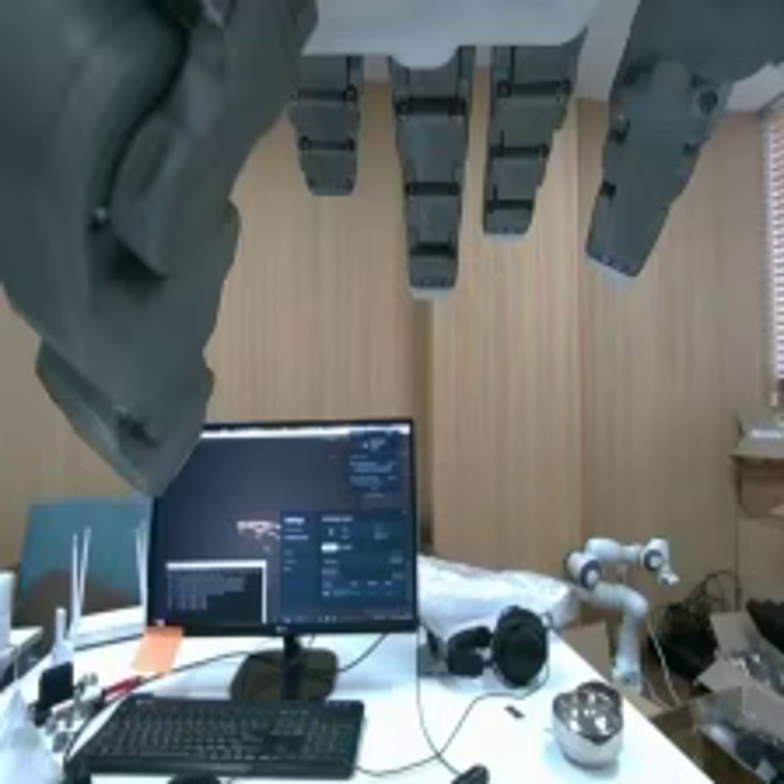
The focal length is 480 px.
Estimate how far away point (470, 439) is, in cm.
257.4
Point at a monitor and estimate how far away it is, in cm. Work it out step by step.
Pixel: (288, 533)
Edge pixels: (152, 542), (414, 542)
Size in the image = 414 - 152 = 262 px
True size ~ 54.2 cm
Depth = focal length * true size / size in the image = 480 * 54.2 / 262 = 99.3 cm
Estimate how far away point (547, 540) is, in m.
2.611
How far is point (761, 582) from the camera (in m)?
2.781
